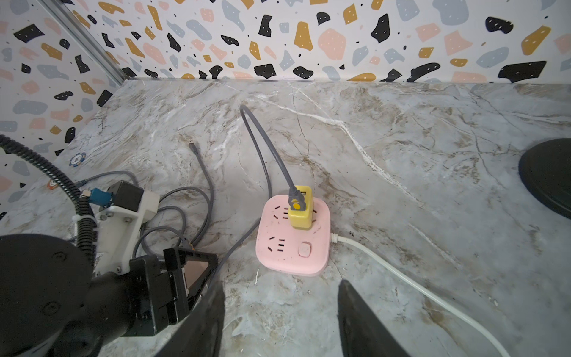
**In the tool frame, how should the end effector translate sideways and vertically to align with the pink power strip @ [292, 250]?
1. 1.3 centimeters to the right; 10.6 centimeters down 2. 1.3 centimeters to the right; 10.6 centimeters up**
1

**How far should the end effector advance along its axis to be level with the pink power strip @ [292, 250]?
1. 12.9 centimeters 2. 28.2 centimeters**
1

